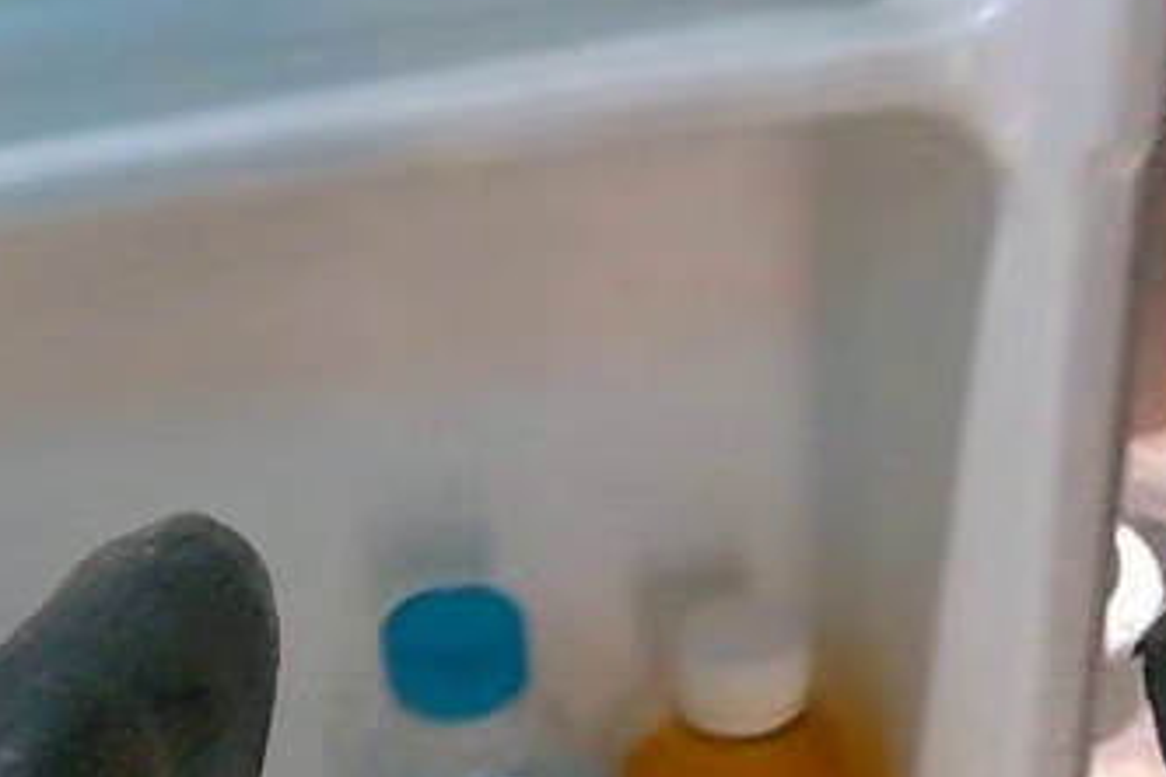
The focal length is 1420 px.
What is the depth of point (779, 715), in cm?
31.0
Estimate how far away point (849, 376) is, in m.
0.28
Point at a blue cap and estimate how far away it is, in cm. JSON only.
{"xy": [456, 666], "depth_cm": 29.2}
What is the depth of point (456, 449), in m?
0.30
